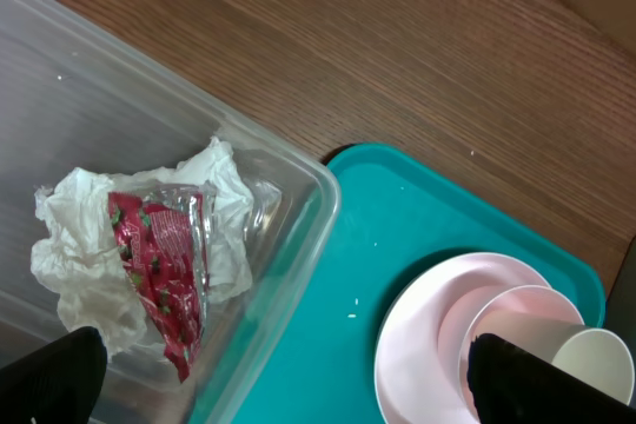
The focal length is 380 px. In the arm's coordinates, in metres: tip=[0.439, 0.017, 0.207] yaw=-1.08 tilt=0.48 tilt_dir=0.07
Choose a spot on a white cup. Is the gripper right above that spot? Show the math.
White cup: pixel (587, 351)
Spot straight below the gripper: (235, 254)
Offset right in the picture: about 0.233 m
Offset up in the picture: about -0.062 m
Picture right, in the arm's axes = (cos(yaw), sin(yaw)) = (cos(-1.08), sin(-1.08)) = (0.471, -0.882)
Picture up, in the arm's axes = (-sin(yaw), cos(yaw)) = (0.882, 0.471)
Move = offset right * picture right + offset up * picture up = 0.233 * (0.471, -0.882) + (-0.062) * (0.882, 0.471) = (0.055, -0.235) m
Goal = tip + move = (0.439, 0.017) + (0.055, -0.235) = (0.494, -0.218) m
Distance to move = sqrt(0.055^2 + (-0.235)^2) = 0.241 m
Lined up (within 0.02 m)? 0.241 >= 0.02, so no
